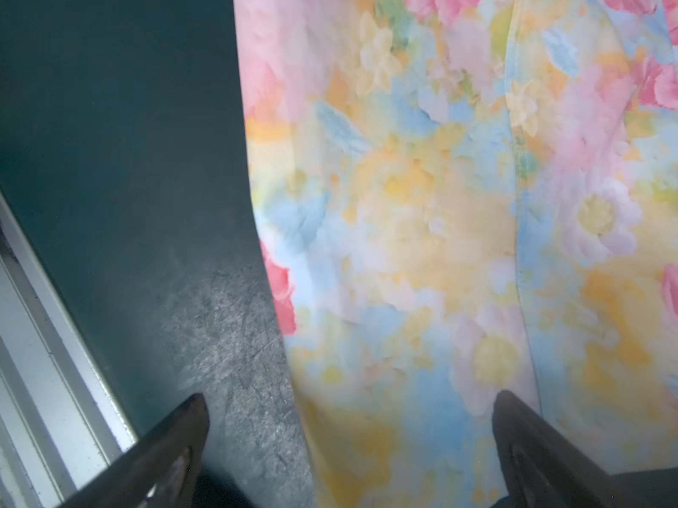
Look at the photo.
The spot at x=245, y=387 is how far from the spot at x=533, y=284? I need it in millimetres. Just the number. 170
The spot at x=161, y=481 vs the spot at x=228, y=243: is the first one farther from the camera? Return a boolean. False
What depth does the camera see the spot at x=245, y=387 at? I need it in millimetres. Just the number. 168
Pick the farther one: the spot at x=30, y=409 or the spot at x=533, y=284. spot at x=30, y=409
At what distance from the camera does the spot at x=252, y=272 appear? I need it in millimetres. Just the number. 178
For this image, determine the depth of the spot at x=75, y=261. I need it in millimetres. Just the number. 192
